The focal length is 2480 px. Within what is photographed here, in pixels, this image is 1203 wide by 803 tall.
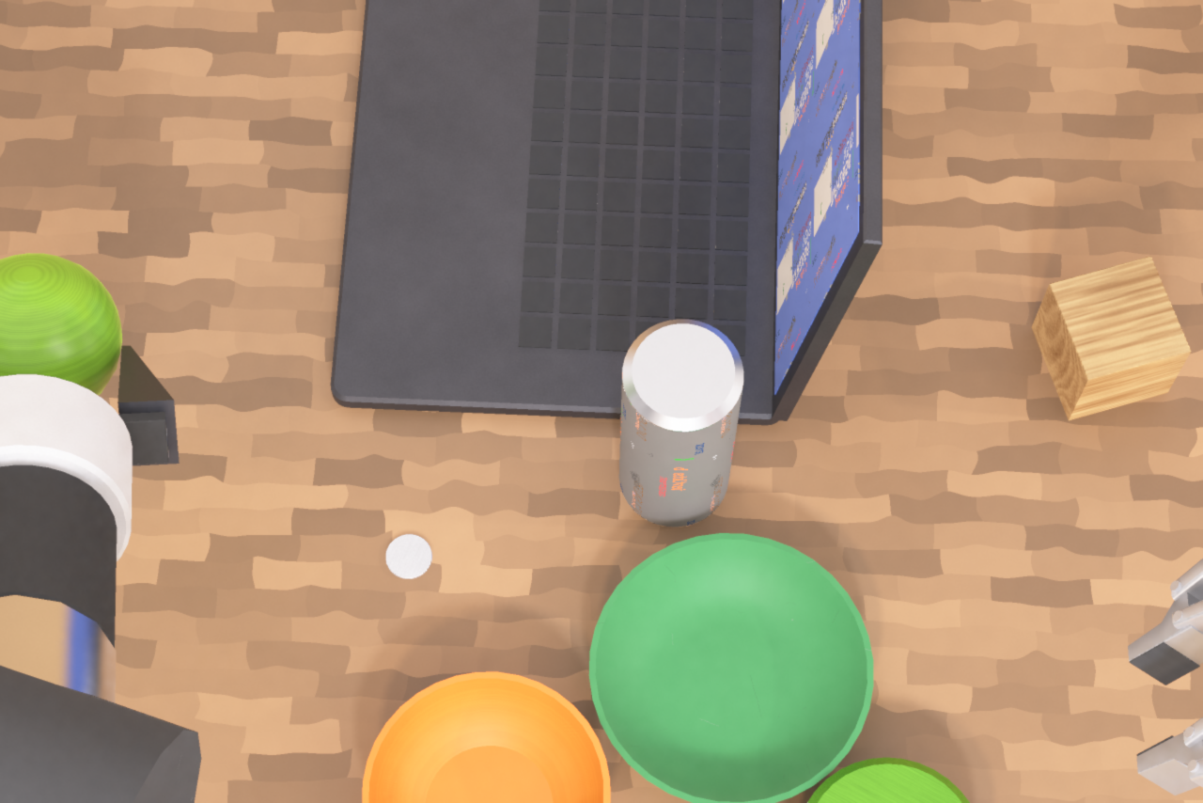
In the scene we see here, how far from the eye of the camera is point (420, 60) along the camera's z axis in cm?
127.4

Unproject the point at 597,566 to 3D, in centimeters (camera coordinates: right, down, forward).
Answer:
(-0.2, 7.9, 118.4)

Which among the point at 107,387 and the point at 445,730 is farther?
the point at 107,387

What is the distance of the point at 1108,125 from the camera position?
1.275m

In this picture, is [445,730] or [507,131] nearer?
[445,730]

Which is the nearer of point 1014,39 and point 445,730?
point 445,730

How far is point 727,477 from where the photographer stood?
3.843 feet

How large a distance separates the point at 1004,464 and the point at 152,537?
41.3 cm

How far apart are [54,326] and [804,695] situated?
1.263 feet

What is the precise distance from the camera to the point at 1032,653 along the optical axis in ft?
3.834

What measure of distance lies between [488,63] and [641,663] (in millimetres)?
327

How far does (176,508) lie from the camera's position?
3.917 ft

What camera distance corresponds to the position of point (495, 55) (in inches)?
50.21

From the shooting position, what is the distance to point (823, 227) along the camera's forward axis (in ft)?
3.629

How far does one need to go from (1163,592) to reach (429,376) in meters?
0.367

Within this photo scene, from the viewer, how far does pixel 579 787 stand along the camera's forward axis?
1.129 meters

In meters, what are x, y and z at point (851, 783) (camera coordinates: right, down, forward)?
(0.112, 0.171, 1.109)

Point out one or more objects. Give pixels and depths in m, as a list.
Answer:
- can (679, 421): 1.069 m
- coin (409, 557): 1.183 m
